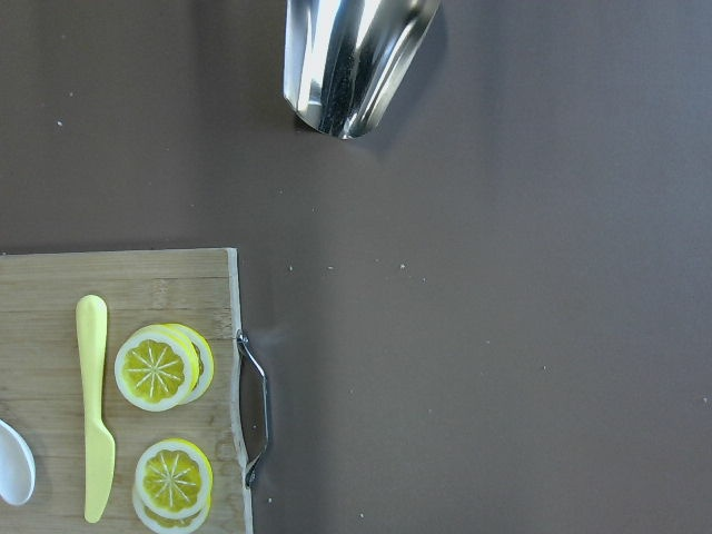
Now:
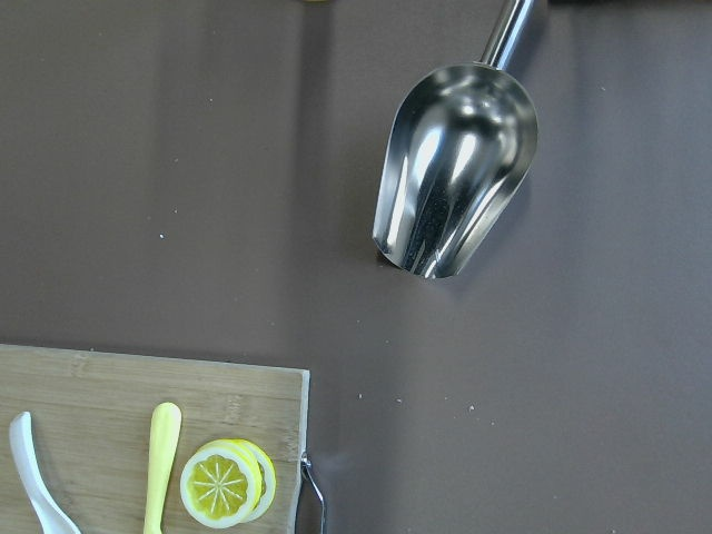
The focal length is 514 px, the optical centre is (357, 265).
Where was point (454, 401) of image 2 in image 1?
[384, 261]
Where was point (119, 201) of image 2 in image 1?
[6, 90]
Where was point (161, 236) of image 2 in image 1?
[59, 123]
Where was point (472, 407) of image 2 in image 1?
[403, 266]
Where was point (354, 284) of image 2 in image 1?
[272, 154]
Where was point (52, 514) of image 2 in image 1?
out of view
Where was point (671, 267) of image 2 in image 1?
[589, 103]
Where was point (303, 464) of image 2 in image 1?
[239, 340]
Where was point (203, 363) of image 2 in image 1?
[122, 251]
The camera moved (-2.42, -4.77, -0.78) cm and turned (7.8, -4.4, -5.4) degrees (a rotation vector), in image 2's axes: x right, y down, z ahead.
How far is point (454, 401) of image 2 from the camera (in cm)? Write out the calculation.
Same point in image 1: (384, 261)
Lens distortion: small
Corrected for the turn = (384, 261) rotated by (-7.8, 4.4, 5.4) degrees = (421, 336)
Parallax in y = 336 - 401 = -65 px
Pixels from centre = 336 - 265 = 71 px
Depth = (focal length * move down - pixels from centre * move ahead) / parallax = (514 * (-4.77) - 71 * (-0.78)) / (-65) = (-2451.78 - (-55.38)) / (-65) = -2396.4 / (-65) = 36.9 cm
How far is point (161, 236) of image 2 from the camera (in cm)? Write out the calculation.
Same point in image 1: (59, 123)
Lens distortion: small
Corrected for the turn = (59, 123) rotated by (-7.8, 4.4, 5.4) degrees = (128, 176)
Parallax in y = 176 - 236 = -60 px
Pixels from centre = 176 - 265 = -89 px
Depth = (focal length * move down - pixels from centre * move ahead) / parallax = (514 * (-4.77) - (-89) * (-0.78)) / (-60) = (-2451.78 - 69.42) / (-60) = -2521.2 / (-60) = 42.0 cm
